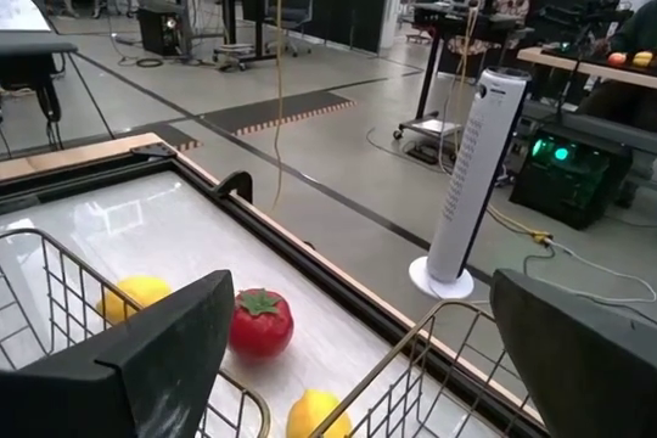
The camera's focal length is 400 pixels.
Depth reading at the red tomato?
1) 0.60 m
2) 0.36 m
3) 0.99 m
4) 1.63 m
2)
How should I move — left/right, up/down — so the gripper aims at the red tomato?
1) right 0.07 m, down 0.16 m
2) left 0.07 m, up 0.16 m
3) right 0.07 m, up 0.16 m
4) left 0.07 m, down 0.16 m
4)
